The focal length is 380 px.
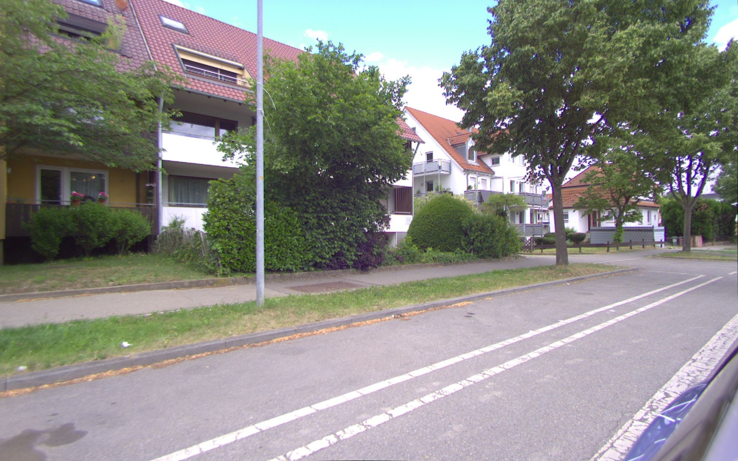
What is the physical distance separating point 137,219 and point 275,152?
7.41 metres

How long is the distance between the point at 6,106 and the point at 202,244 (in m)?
4.68

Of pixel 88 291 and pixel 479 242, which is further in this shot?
pixel 479 242

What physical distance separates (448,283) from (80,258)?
11.3m

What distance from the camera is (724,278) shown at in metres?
12.2

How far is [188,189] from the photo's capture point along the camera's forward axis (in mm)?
17198

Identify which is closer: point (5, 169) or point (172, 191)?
point (5, 169)

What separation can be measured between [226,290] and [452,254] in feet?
29.9

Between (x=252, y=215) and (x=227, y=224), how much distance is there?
0.63 metres

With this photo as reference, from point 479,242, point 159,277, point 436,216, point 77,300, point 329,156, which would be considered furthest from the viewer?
point 436,216

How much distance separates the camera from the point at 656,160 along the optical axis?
2375cm

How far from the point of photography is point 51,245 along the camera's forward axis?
11501 mm

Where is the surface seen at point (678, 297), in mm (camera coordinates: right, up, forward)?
(7052, -1543, 8549)

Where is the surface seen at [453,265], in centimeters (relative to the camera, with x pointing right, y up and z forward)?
(321, -137, 1370)

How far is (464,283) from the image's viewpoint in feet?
31.0

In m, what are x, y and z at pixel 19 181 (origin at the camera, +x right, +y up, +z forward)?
(-11.94, 1.47, 13.23)

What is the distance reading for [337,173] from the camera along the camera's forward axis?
34.3ft

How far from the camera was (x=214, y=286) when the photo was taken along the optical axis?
28.6 feet

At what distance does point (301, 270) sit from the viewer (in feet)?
34.0

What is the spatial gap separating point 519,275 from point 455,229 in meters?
5.01

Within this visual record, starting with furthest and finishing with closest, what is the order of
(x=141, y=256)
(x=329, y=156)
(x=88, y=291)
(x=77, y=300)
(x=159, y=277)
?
(x=141, y=256)
(x=329, y=156)
(x=159, y=277)
(x=88, y=291)
(x=77, y=300)

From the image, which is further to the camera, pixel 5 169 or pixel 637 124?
pixel 637 124

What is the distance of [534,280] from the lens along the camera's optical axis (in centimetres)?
1052
